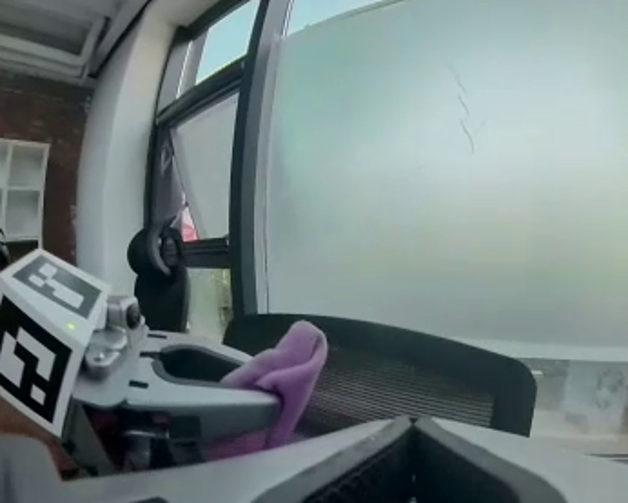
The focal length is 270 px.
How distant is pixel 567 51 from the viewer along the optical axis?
503 mm

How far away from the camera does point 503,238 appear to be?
2.106ft

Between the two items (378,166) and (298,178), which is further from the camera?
(298,178)

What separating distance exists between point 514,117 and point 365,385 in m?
0.819

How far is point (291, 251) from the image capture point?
3.674 feet

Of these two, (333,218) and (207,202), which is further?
(207,202)

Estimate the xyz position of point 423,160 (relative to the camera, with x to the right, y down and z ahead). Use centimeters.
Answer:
(32.4, -29.2, 79.0)

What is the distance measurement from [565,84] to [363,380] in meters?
0.949

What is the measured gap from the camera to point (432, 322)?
30.39 inches

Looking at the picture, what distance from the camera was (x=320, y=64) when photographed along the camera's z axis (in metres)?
1.053

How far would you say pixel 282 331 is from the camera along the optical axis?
17.38 inches

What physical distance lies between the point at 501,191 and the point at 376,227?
0.411m

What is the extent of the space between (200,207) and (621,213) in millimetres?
1900

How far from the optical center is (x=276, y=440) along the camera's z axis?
0.188 m

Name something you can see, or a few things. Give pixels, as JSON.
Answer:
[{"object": "frosted window", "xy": [481, 155]}]

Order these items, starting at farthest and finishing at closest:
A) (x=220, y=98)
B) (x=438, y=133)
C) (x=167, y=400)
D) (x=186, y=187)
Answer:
(x=186, y=187) > (x=220, y=98) > (x=438, y=133) > (x=167, y=400)

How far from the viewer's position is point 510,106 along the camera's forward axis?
0.623 meters

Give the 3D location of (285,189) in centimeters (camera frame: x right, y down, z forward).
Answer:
(-11.6, -24.5, 113.8)
